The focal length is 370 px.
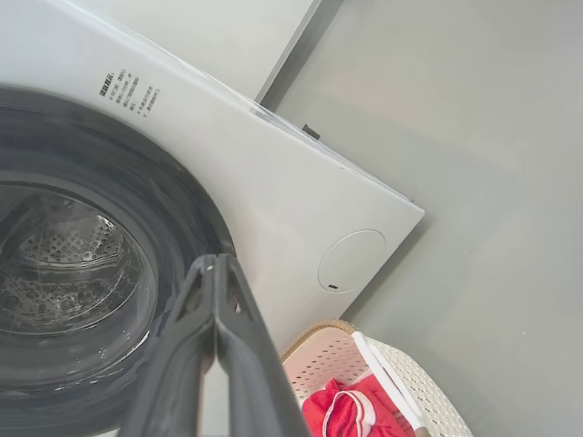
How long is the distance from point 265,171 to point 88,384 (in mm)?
375

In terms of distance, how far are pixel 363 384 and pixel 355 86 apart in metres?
0.626

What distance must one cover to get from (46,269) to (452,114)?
0.627 meters

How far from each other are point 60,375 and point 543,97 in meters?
0.735

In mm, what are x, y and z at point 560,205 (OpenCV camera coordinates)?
(299, -12, 458)

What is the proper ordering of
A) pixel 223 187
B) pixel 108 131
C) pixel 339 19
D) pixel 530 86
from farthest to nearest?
pixel 339 19 > pixel 530 86 > pixel 223 187 > pixel 108 131

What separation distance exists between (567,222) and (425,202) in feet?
0.603

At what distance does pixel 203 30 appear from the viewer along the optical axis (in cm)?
85.4

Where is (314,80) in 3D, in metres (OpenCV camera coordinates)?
(0.055, -0.351, 1.002)

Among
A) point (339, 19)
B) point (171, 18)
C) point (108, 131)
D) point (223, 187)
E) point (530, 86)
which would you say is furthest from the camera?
point (339, 19)

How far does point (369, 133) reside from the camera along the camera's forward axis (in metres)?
0.753

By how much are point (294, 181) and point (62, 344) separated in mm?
379

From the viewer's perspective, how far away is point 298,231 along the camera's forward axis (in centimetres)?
47.0

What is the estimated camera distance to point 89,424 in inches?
17.96

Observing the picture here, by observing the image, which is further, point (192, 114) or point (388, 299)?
point (388, 299)

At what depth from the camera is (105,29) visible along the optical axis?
0.300 metres

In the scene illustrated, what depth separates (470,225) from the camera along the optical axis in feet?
1.733

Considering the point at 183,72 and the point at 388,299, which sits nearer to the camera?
the point at 183,72

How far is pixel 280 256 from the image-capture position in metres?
0.475

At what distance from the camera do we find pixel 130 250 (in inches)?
16.15

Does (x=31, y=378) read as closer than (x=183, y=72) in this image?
No

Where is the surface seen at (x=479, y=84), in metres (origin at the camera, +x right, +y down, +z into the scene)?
(0.273, -0.196, 0.608)

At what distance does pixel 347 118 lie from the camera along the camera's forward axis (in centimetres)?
83.1
